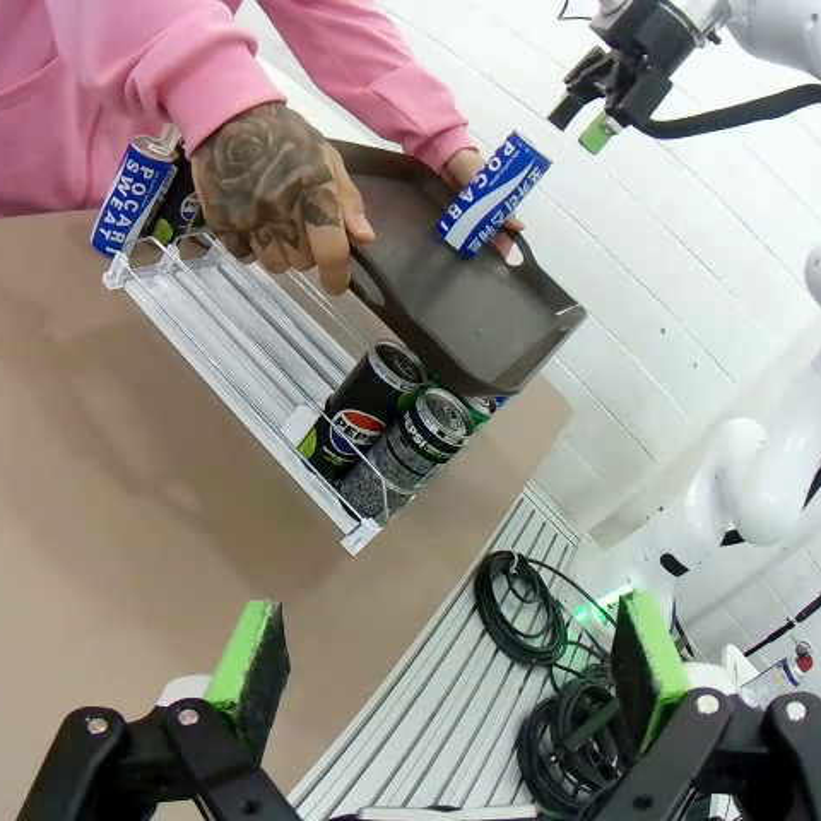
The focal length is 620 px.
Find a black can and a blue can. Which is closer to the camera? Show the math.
Black can: pixel (387, 377), depth ≈ 49.9 cm
Blue can: pixel (486, 204), depth ≈ 57.5 cm
Compare the depths: 49.9 < 57.5
Closer: black can
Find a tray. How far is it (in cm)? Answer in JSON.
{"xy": [483, 317], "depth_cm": 54.1}
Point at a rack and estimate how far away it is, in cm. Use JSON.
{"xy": [262, 351], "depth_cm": 66.2}
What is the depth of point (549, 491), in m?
2.17
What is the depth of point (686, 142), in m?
1.53
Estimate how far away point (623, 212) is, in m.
1.70
